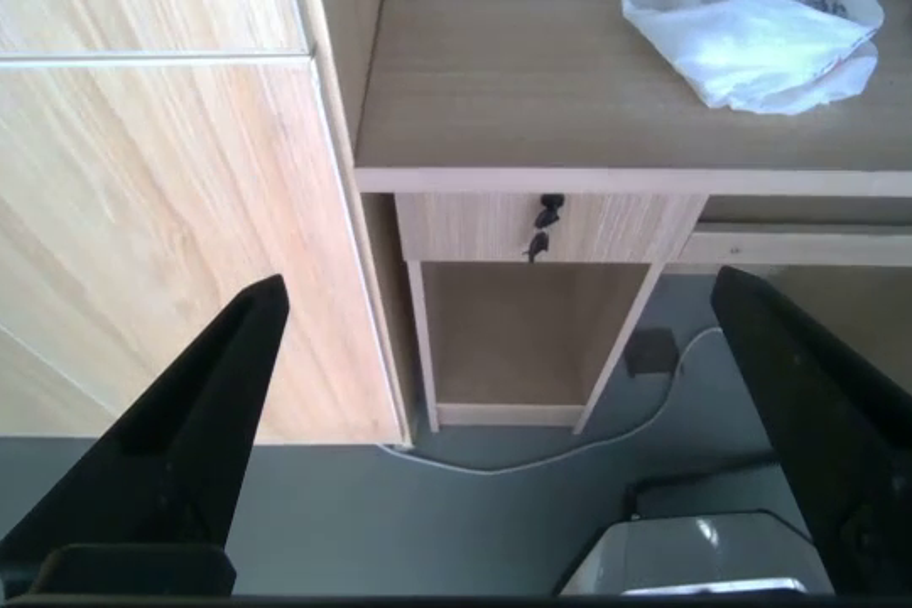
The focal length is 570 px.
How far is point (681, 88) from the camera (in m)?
0.537
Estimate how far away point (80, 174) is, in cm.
47.3
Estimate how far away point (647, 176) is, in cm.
48.2
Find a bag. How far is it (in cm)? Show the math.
Pixel: (760, 49)
Opposite edges: (664, 57), (877, 57)
Apparent size = 877 - 664 = 213 px
Real size: about 18.7 cm
Depth = focal length * real size / apparent size = 570 * 18.7 / 213 = 50.0 cm
